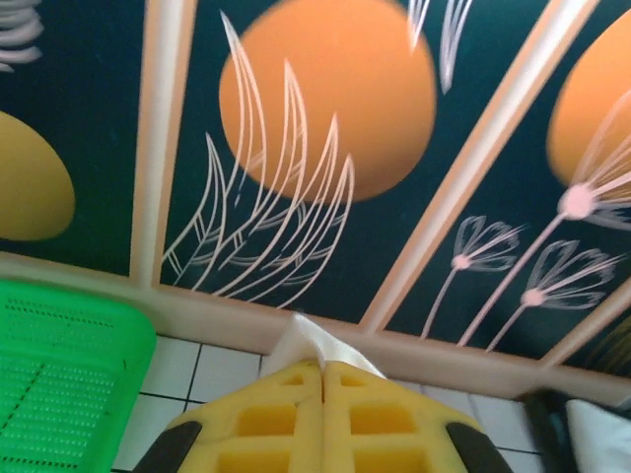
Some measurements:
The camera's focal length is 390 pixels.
Query: Measure the straight-line distance from the surface at (520, 184) to the surface at (127, 326).
Result: 53.4 centimeters
Query: Is the surface at (212, 154) less than 20 centimeters out from the lens? (Y/N)
Result: N
Query: what is distance between the surface at (510, 227) and the surface at (212, 154)
Result: 38.6 centimeters
